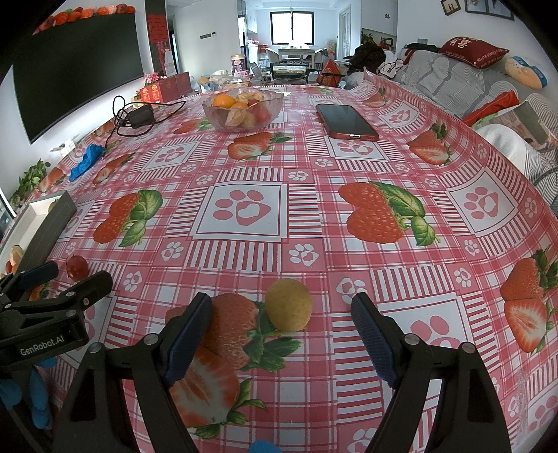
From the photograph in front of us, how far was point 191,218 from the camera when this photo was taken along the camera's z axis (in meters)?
0.17

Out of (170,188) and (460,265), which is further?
(170,188)

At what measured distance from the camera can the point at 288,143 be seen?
0.838 ft

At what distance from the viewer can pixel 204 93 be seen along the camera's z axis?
52.0cm

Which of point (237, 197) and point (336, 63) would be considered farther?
point (336, 63)

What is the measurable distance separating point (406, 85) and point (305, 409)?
8.419 feet

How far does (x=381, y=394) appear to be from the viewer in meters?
0.08

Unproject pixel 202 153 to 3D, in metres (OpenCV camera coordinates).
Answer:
(-0.102, -0.109, 0.251)

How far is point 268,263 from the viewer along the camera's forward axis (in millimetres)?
140

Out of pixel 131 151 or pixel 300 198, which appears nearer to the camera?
pixel 300 198

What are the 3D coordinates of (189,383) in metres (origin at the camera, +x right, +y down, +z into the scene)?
(-0.050, 0.079, 0.089)

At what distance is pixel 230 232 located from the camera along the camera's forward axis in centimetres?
15.9

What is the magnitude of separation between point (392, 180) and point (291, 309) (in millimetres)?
178

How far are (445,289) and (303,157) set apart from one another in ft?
0.64

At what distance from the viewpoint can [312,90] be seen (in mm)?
483

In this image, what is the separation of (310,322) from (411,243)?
102 millimetres

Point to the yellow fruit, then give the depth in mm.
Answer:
(288, 305), 103 mm

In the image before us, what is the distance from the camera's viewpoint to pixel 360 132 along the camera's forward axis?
26.4 cm
